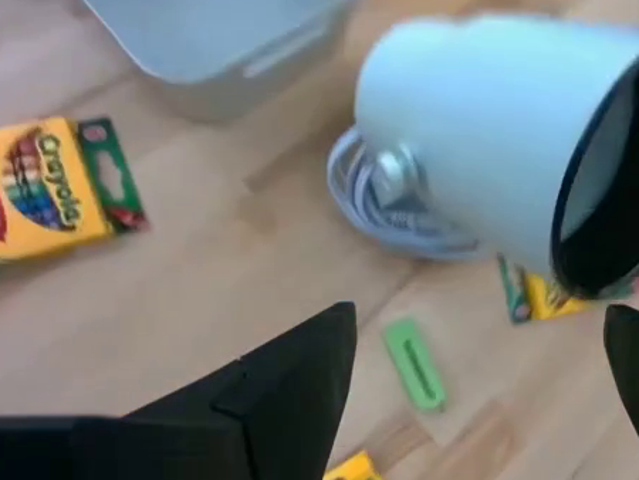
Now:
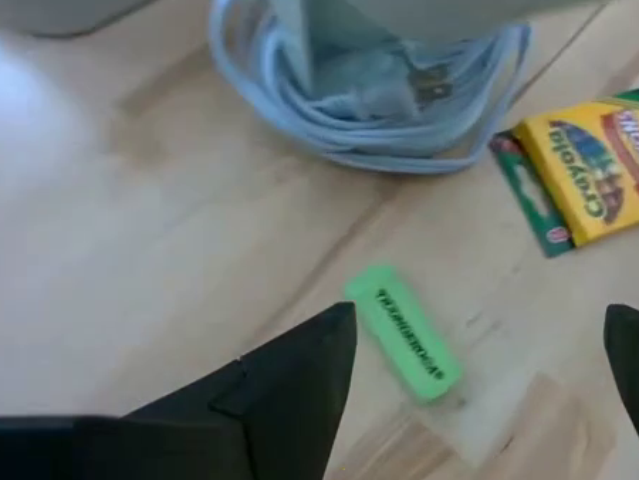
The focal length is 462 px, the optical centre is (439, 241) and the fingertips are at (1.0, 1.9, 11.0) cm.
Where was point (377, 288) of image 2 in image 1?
[403, 338]
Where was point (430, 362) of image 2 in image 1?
[428, 387]
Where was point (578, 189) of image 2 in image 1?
[543, 284]
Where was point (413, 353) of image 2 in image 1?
[419, 380]
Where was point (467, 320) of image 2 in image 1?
[454, 361]
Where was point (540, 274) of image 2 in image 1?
[506, 335]
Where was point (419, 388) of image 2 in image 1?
[418, 401]
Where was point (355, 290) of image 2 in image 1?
[389, 336]
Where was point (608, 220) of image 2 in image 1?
[556, 308]
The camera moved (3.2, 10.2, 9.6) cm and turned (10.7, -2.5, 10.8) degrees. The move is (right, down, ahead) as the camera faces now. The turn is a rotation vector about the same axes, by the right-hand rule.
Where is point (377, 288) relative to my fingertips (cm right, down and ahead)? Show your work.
Same point in image 1: (403, 338)
Lens distortion: small
Without the rotation = (403, 338) rotated by (-10.7, 2.5, -10.8) degrees = (450, 436)
Shift in y = 436 - 288 = 148 px
Pixels from centre = 436 - 241 = 195 px
Depth = (focal length * move down - pixels from centre * move ahead) / shift = (462 * 10.2 - 195 * 9.6) / 148 = (4712.4 - 1872) / 148 = 2840.4 / 148 = 19.2 cm
Right of the camera = (x - centre x) * depth / focal length = (377 - 439) * 19.2 / 462 = -2.6 cm
Down from the camera = (y - centre y) * depth / focal length = (288 - 241) * 19.2 / 462 = 2.0 cm
From the fingertips = (right, down, depth) - fingertips = (-2.6, 2.0, 19.2) - (1.0, 1.9, 11.0) = (-3.6, 0.1, 8.2) cm
Would closing now pinch that exact spot? no
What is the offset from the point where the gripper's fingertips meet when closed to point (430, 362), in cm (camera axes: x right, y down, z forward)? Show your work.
Same point in image 1: (428, 387)
Lens distortion: small
Without the rotation = (428, 387) rotated by (-10.7, 2.5, -10.8) degrees = (486, 486)
Shift in y = 486 - 362 = 124 px
Pixels from centre = 486 - 241 = 245 px
Depth = (focal length * move down - pixels from centre * move ahead) / shift = (462 * 10.2 - 245 * 9.6) / 124 = (4712.4 - 2352) / 124 = 2360.4 / 124 = 19.0 cm
Right of the camera = (x - centre x) * depth / focal length = (430 - 439) * 19.0 / 462 = -0.4 cm
Down from the camera = (y - centre y) * depth / focal length = (362 - 241) * 19.0 / 462 = 5.0 cm
From the fingertips = (right, down, depth) - fingertips = (-0.4, 5.0, 19.0) - (1.0, 1.9, 11.0) = (-1.4, 3.1, 8.0) cm
Would closing now pinch that exact spot? no
